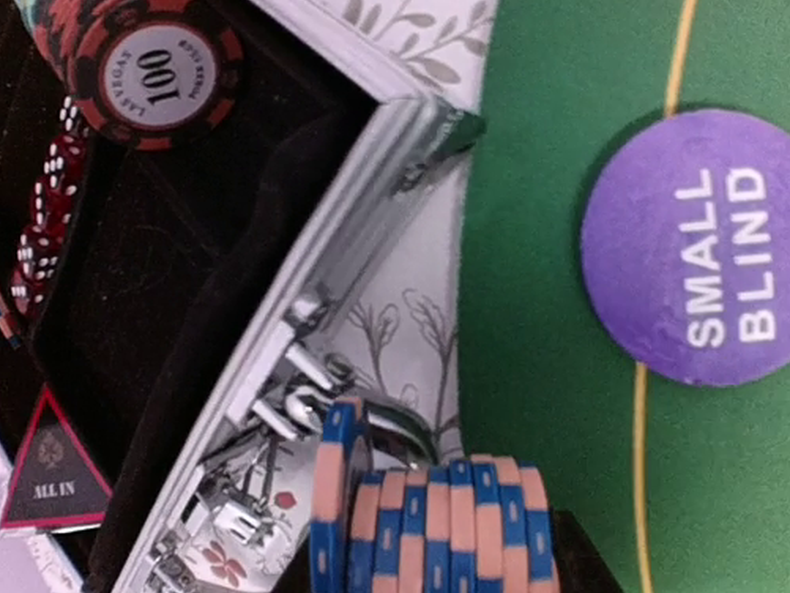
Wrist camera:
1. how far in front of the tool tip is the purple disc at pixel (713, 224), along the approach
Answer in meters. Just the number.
0.015
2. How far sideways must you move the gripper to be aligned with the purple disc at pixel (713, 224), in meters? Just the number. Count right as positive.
+0.044
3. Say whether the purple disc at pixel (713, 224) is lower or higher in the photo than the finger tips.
higher
